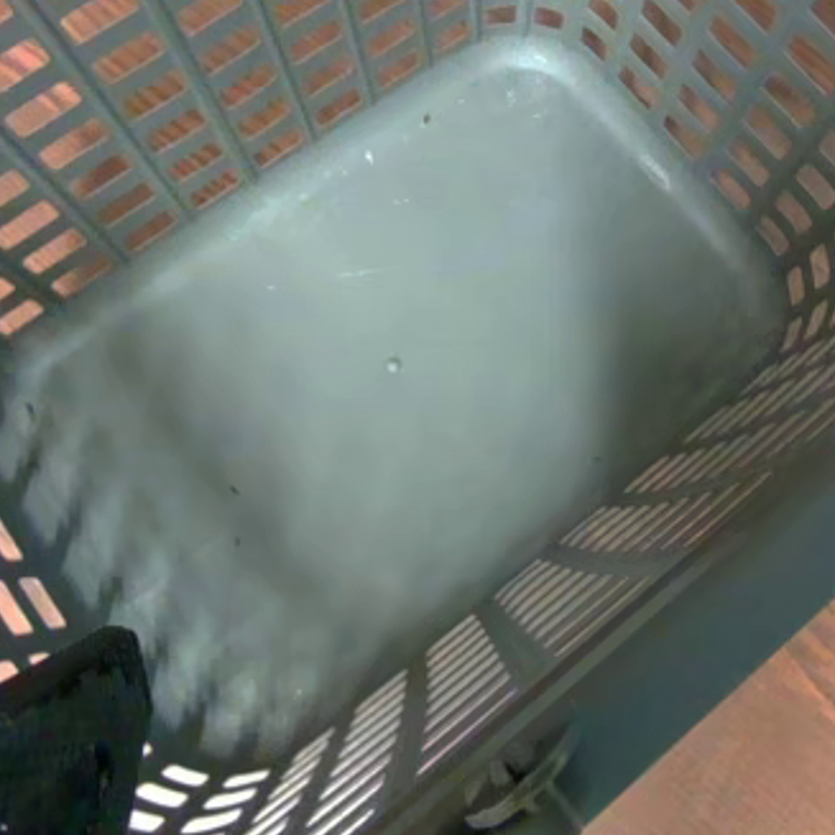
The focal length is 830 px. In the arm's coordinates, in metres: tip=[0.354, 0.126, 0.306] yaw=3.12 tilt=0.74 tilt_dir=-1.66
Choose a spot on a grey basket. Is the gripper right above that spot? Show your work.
Grey basket: pixel (644, 187)
Spot straight below the gripper: (468, 640)
Error right in the picture ≈ 0.086 m
Error up in the picture ≈ 0.224 m
Picture right, in the arm's axes = (cos(yaw), sin(yaw)) = (cos(3.12), sin(3.12)) = (-1.000, 0.022)
Picture up, in the arm's axes = (-sin(yaw), cos(yaw)) = (-0.022, -1.000)
Move = error right × picture right + error up × picture up = 0.086 × (-1.000, 0.022) + 0.224 × (-0.022, -1.000) = (-0.091, -0.222) m
Target = tip + move = (0.354, 0.126) + (-0.091, -0.222) = (0.263, -0.096) m
Distance to move = √((-0.091)² + (-0.222)²) = 0.240 m
Lined up (within 0.02 m)? 0.240 ≥ 0.02, so no
